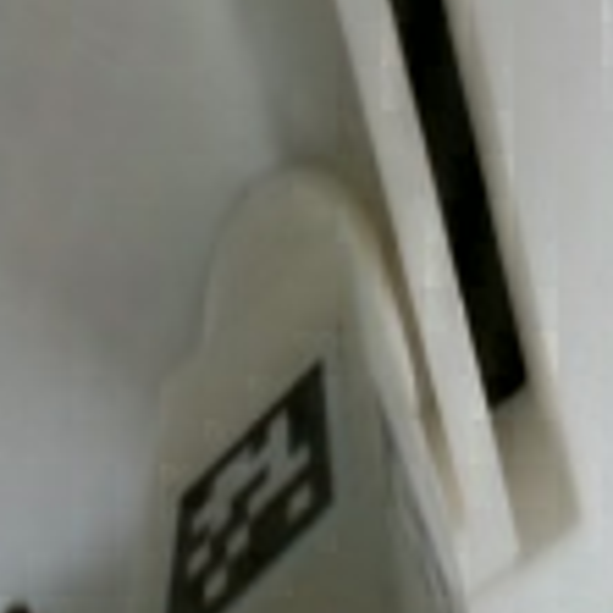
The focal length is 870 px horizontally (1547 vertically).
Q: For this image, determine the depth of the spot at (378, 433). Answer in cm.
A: Approximately 8.6 centimeters.
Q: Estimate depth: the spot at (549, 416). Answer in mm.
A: Approximately 144 millimeters.
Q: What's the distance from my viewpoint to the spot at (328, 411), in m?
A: Approximately 0.090 meters.
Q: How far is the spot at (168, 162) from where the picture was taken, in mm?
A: Approximately 149 millimeters.
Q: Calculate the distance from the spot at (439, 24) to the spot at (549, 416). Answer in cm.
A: Approximately 4.2 centimeters.
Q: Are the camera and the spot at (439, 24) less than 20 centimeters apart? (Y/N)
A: Y.
